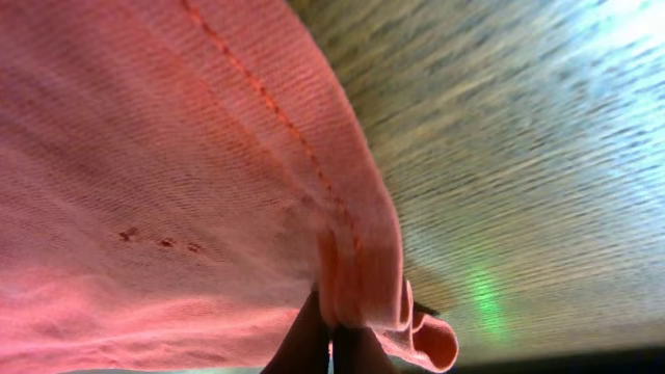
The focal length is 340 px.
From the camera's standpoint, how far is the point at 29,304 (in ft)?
0.385

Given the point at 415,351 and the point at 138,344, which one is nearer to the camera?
the point at 415,351

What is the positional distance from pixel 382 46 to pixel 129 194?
0.056 metres

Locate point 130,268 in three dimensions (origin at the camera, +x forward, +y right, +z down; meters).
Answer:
(0.091, -0.054, 0.023)

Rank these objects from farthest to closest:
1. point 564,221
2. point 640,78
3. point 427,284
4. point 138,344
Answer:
point 138,344
point 427,284
point 564,221
point 640,78

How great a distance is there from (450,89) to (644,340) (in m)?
0.117

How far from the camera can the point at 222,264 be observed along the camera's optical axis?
0.279 ft

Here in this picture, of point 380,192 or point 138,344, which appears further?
point 138,344

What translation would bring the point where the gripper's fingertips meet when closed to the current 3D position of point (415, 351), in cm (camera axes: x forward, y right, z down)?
(0.9, 2.7, 1.7)

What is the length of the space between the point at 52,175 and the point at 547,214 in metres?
0.094

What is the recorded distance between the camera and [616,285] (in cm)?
8.0

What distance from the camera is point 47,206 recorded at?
2.83 inches

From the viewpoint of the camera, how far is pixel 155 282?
0.315 feet

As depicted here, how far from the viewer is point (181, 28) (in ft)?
0.133

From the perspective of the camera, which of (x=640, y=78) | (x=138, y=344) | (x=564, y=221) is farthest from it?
(x=138, y=344)

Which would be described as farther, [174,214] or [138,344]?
[138,344]

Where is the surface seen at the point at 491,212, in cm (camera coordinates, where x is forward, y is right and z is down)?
(6.3, 3.1, 0.5)

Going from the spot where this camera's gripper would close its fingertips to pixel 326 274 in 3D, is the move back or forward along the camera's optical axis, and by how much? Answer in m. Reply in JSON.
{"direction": "back", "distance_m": 0.017}

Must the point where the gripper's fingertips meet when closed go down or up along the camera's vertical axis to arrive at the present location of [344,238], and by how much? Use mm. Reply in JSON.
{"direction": "up", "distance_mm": 24}

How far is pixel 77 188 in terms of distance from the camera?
0.218 feet

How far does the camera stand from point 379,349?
2.44 inches

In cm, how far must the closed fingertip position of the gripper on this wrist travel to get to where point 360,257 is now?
3.0

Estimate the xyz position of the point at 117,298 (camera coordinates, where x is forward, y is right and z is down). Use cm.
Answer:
(10.7, -6.8, 3.6)

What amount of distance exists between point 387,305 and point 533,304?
4.5 centimetres

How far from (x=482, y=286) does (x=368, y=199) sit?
0.046m

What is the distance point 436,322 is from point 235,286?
6.2 cm

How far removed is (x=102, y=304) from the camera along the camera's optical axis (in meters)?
0.112
